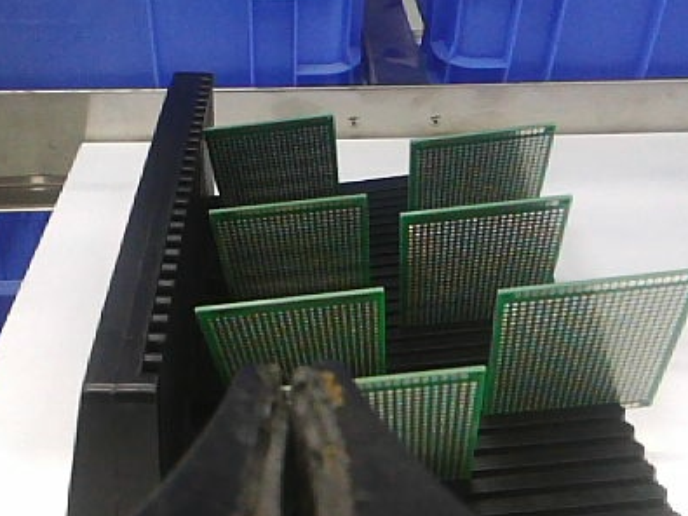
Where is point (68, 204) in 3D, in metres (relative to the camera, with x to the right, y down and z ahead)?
(-0.164, -0.032, 0.498)

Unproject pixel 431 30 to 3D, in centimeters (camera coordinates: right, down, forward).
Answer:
(6.2, -16.1, 60.7)

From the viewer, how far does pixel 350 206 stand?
32.0 cm

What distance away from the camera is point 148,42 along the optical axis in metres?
0.549

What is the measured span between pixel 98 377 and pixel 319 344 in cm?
8.5

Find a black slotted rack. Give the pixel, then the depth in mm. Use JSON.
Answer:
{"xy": [141, 318], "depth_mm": 254}

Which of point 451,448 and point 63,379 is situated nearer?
point 451,448

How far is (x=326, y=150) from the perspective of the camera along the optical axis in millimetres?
398

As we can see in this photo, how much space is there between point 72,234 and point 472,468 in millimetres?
277

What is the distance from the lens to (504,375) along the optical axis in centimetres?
29.5

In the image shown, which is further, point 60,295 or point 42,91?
point 42,91

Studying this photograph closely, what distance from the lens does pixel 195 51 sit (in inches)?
21.92

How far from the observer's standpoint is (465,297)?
348 mm

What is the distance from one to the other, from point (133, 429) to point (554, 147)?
42.5 cm

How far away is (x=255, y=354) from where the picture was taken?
0.293m

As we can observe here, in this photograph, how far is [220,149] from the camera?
0.390m

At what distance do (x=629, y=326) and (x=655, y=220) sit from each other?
0.245m
